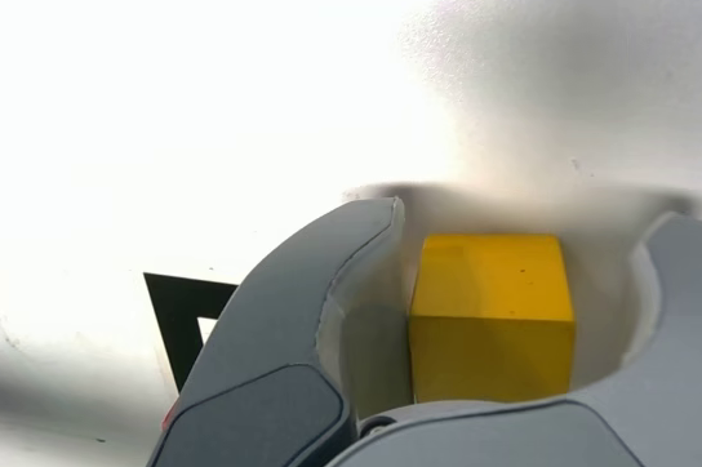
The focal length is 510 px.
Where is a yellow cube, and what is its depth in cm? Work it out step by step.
Position in the image: (493, 320)
Endpoints: (411, 317), (573, 317)
Span in the image = 573 - 411 = 162 px
Physical span: about 3.8 cm
Depth = focal length * physical span / span in the image = 510 * 3.8 / 162 = 12.0 cm
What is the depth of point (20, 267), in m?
0.19
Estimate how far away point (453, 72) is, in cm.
12.9
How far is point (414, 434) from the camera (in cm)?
6.0
